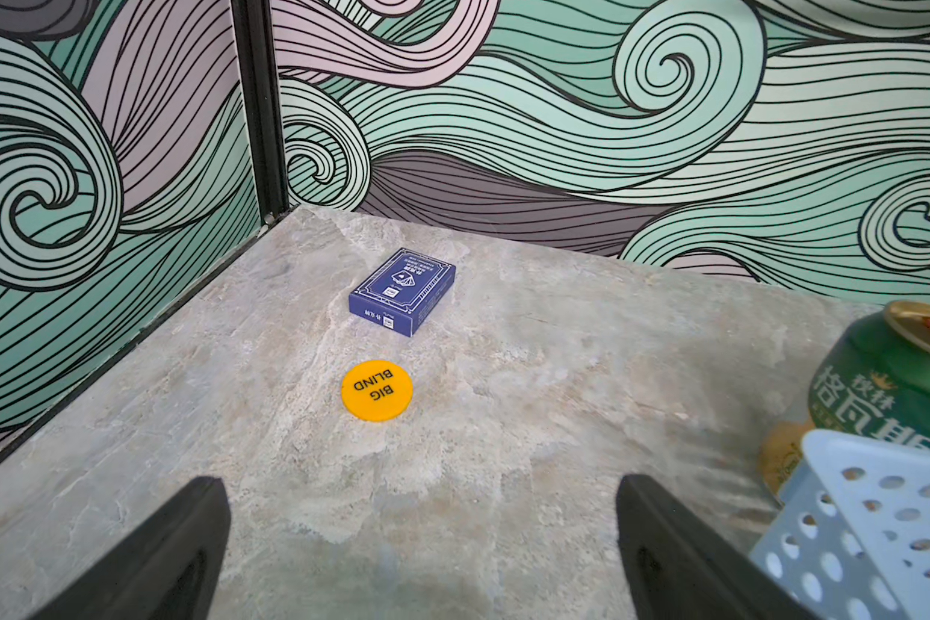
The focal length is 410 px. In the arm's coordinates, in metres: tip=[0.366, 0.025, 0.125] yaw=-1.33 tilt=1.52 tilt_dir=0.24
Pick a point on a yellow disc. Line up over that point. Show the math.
Yellow disc: pixel (377, 385)
Where the gripper would land: below the picture
Offset right in the picture ~ -0.023 m
Offset up in the picture ~ 0.150 m
Picture right, in the arm's axes = (cos(yaw), sin(yaw)) = (cos(-1.33), sin(-1.33)) = (0.238, -0.971)
Picture up, in the arm's axes = (-sin(yaw), cos(yaw)) = (0.971, 0.238)
Move = offset right * picture right + offset up * picture up = -0.023 * (0.238, -0.971) + 0.150 * (0.971, 0.238) = (0.140, 0.058) m
New position = tip + move = (0.366, 0.025) + (0.140, 0.058) = (0.506, 0.083) m
Length of the move = sqrt(0.140**2 + 0.058**2) = 0.152 m
Lined up before the move (within 0.02 m)? 0.152 >= 0.02, so no
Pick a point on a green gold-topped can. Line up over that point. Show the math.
Green gold-topped can: pixel (899, 407)
Where the gripper would land: below the picture
Offset right in the picture ~ 0.214 m
Offset up in the picture ~ 0.068 m
Picture right, in the arm's axes = (cos(yaw), sin(yaw)) = (cos(-1.33), sin(-1.33)) = (0.238, -0.971)
Picture up, in the arm's axes = (-sin(yaw), cos(yaw)) = (0.971, 0.238)
Move = offset right * picture right + offset up * picture up = 0.214 * (0.238, -0.971) + 0.068 * (0.971, 0.238) = (0.117, -0.192) m
New position = tip + move = (0.366, 0.025) + (0.117, -0.192) = (0.483, -0.167) m
Length of the move = sqrt(0.117**2 + (-0.192)**2) = 0.225 m
Lined up before the move (within 0.02 m)? 0.225 >= 0.02, so no
